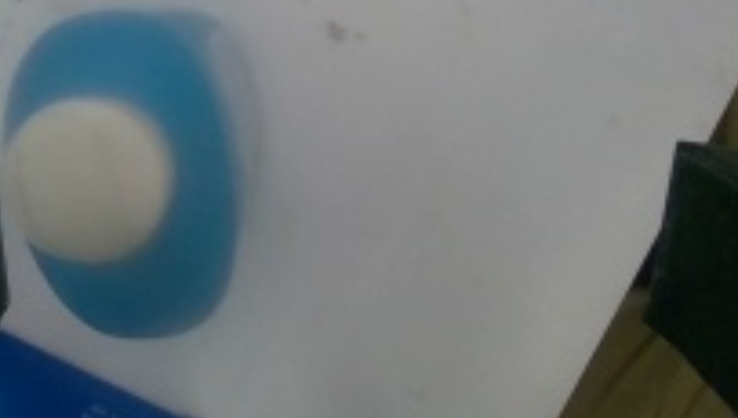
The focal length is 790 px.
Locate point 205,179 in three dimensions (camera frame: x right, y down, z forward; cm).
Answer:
(-3.7, -0.6, 17.4)

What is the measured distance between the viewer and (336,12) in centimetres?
33.0

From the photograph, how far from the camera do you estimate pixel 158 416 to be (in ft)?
1.15

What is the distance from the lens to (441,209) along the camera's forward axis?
0.35 metres

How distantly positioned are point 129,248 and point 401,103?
203 millimetres

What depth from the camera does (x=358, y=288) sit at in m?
0.36

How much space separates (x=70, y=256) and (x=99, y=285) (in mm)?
16

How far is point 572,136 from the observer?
0.35 metres

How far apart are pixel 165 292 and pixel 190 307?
1.5 cm

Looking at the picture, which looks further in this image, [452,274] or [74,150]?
[452,274]

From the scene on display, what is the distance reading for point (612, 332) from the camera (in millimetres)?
526

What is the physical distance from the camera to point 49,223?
0.482 feet

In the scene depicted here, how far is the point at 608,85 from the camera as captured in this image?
0.35 meters

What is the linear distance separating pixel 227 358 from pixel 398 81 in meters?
0.14

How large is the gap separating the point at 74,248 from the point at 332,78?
200 mm

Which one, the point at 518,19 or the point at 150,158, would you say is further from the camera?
the point at 518,19

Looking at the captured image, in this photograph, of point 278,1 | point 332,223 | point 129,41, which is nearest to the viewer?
point 129,41

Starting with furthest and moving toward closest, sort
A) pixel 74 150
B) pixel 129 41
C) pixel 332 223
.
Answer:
pixel 332 223
pixel 129 41
pixel 74 150

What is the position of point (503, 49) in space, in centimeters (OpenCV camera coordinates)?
(5.6, -6.8, 34.1)

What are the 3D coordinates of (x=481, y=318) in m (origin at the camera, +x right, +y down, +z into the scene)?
(0.048, 0.047, 0.366)

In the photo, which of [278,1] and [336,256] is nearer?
[278,1]

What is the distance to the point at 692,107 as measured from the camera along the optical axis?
355 mm
